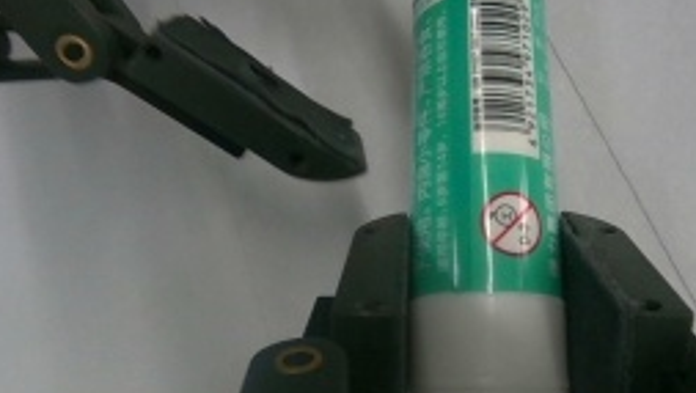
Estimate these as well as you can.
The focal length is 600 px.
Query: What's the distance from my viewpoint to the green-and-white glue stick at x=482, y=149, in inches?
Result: The camera is 3.1 inches from the green-and-white glue stick at x=482, y=149.
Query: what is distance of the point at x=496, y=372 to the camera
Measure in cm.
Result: Around 6.9 centimetres.
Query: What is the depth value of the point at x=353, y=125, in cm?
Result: Close to 15.9 centimetres.
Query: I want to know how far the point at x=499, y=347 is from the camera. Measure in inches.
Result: I'd say 2.7 inches.
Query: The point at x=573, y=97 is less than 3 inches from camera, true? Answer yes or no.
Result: no
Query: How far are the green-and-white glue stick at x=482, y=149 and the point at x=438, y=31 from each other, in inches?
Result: 0.8 inches or so.
